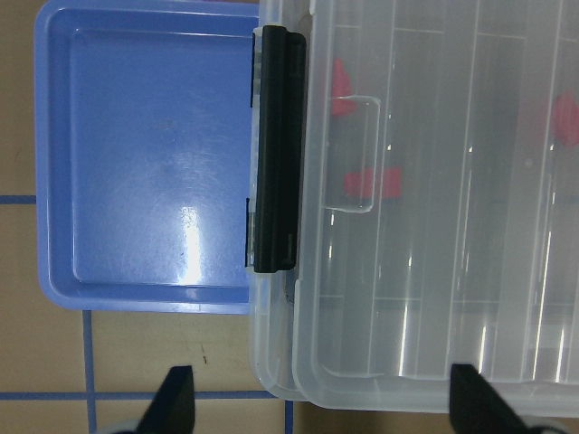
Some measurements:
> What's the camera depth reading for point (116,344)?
48.7 centimetres
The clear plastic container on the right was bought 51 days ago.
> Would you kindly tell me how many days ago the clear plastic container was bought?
The clear plastic container was bought 51 days ago.
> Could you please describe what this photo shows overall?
A blue tray lies on the left, beside a large clear plastic container with a black bar along its edge. A few red shapes can be seen through the clear plastic, and dark, blurry gripper fingers appear at the bottom of the photo.
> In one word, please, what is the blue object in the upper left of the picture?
Tray
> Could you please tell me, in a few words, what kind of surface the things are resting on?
A tan surface with blue lines.
